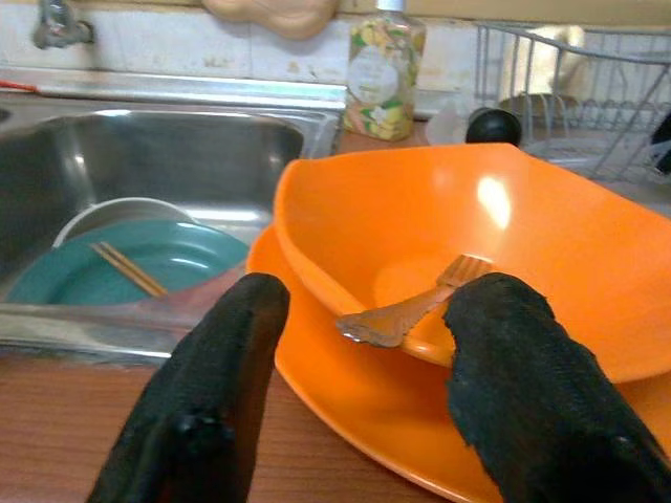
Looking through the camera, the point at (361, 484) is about 151 mm away.
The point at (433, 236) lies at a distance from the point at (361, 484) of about 158 mm.
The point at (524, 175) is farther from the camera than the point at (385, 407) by 92 mm.
